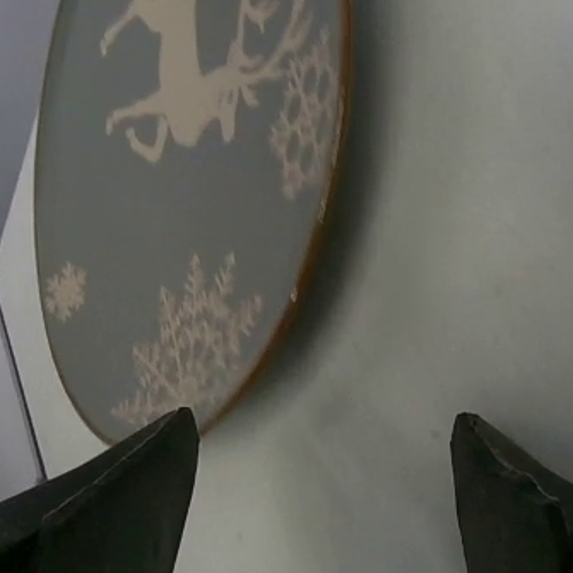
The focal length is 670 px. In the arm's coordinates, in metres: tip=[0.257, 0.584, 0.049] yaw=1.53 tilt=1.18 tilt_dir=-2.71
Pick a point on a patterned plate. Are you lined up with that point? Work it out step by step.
Patterned plate: at (199, 76)
Spot straight below the gripper: (395, 429)
Offset right in the image ~ -0.084 m
Offset up in the image ~ 0.119 m
Image right, in the arm's axes = (cos(yaw), sin(yaw)) = (cos(1.53), sin(1.53)) = (0.041, 0.999)
Image up, in the arm's axes = (-sin(yaw), cos(yaw)) = (-0.999, 0.041)
Move = offset right * image right + offset up * image up = -0.084 * (0.041, 0.999) + 0.119 * (-0.999, 0.041) = (-0.122, -0.079) m
Target = tip + move = (0.257, 0.584) + (-0.122, -0.079) = (0.135, 0.505) m
Length of the move = sqrt((-0.122)**2 + (-0.079)**2) = 0.145 m
Lined up (within 0.02 m)? 0.145 >= 0.02, so no
